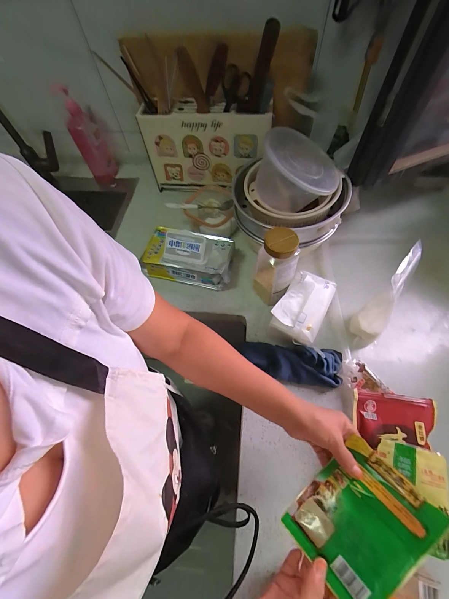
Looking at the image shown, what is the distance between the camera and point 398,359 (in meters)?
0.54

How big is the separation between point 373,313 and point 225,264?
1.073 ft

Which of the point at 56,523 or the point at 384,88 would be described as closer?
the point at 56,523

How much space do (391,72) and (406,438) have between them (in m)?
0.65

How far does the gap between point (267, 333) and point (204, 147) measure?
52.8 cm

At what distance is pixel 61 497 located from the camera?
17.8 cm

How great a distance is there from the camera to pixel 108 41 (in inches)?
23.12

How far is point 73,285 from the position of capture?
0.646 feet

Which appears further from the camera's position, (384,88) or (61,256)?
(384,88)

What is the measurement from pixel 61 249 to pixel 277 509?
52.2 cm

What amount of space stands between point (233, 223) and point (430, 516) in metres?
0.66

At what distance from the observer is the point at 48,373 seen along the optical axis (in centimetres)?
17.4

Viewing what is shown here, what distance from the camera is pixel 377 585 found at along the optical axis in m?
0.28

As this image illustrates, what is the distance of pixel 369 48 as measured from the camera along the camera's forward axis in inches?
21.44

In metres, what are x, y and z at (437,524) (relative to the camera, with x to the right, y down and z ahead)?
(0.243, 0.257, 0.284)

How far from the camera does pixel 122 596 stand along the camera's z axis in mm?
180

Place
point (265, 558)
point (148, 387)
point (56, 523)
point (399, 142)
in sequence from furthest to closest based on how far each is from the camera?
point (399, 142) → point (265, 558) → point (148, 387) → point (56, 523)

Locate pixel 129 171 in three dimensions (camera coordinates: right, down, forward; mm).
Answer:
(-342, -463, 897)

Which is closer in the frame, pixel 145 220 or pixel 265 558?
pixel 265 558

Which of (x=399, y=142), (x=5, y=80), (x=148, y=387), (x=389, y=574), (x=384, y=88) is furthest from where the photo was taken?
(x=5, y=80)

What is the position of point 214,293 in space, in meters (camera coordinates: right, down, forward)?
(-0.026, -0.016, 0.647)

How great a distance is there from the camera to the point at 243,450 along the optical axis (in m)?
0.48

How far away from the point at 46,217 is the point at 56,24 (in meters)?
0.87
